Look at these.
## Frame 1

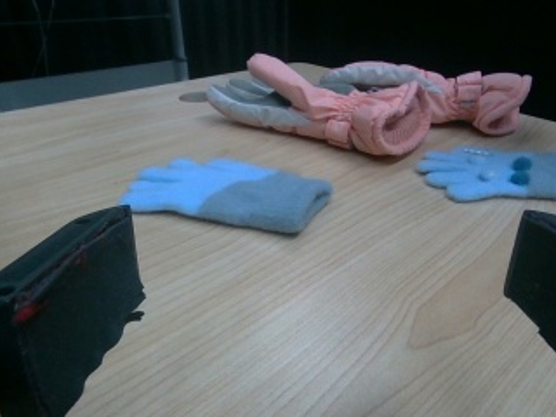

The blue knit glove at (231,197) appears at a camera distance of 9.5 in.
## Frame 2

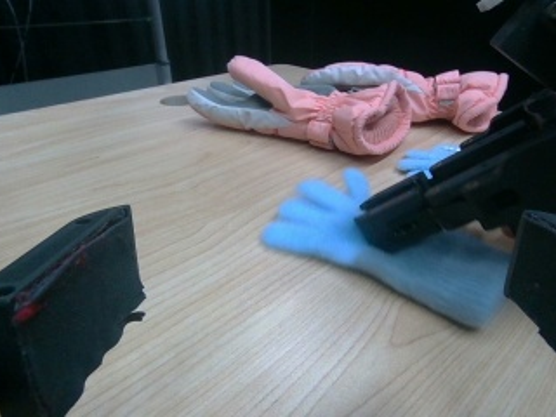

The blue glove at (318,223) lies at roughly 8.9 in from the camera.
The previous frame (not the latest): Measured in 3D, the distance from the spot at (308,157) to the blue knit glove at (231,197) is 4.1 in.
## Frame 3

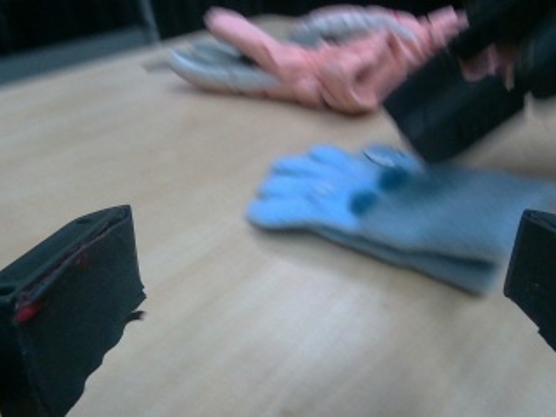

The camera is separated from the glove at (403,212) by 6.7 in.
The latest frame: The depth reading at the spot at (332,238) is 7.3 in.
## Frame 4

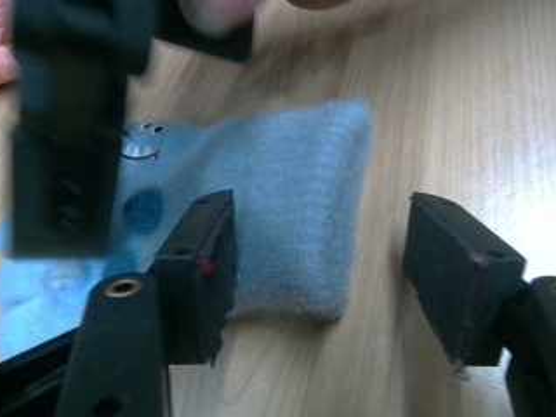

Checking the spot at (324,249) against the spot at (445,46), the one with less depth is the spot at (324,249).
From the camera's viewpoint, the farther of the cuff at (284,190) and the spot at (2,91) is the spot at (2,91).
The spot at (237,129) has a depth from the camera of 4.8 in.
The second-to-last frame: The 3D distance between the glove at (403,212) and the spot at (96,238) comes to 5.2 in.
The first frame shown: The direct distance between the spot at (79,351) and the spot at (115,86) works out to 69.8 in.
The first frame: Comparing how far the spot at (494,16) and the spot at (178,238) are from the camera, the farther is the spot at (494,16).
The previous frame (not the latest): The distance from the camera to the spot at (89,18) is 61.7 in.
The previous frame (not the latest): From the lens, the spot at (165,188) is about 9.4 in away.
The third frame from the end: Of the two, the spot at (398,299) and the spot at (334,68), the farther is the spot at (334,68).
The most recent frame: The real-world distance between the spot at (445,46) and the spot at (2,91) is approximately 9.5 in.
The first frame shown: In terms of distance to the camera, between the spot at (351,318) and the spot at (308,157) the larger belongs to the spot at (308,157).
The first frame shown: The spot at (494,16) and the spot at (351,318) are 27.0 in apart.
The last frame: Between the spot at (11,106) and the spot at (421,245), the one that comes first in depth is the spot at (421,245).
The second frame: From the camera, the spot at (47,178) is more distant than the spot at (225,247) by 3.0 in.
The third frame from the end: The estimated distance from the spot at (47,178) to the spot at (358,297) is 10.0 in.
